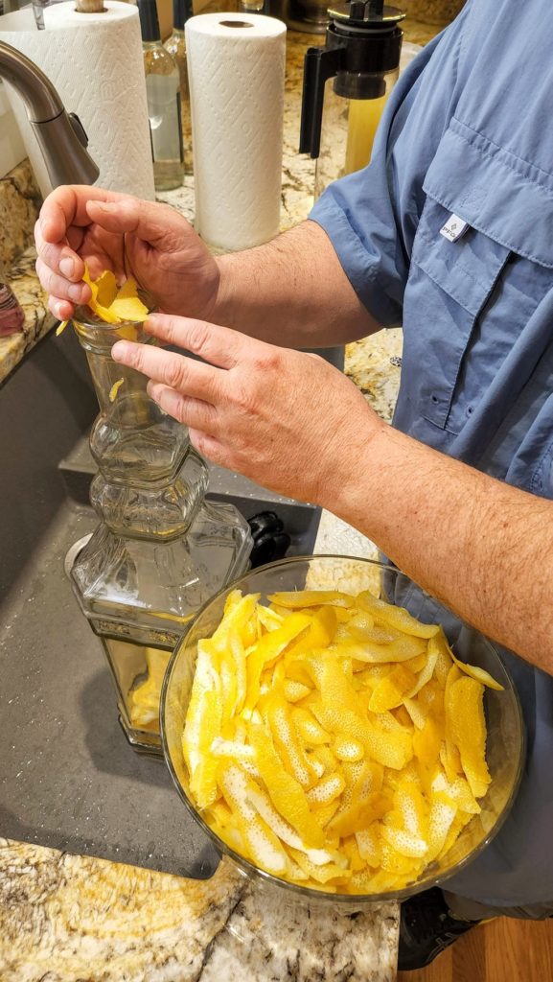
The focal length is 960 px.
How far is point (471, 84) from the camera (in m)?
0.673
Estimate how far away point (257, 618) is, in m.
0.660
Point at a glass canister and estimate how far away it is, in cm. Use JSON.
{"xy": [145, 532], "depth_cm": 68.2}
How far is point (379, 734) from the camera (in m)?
0.609
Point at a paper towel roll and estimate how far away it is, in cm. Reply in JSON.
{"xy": [236, 126], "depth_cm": 105.4}
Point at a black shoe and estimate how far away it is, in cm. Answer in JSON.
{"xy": [427, 929], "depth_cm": 115.2}
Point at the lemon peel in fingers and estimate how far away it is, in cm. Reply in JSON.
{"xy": [114, 302], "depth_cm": 64.1}
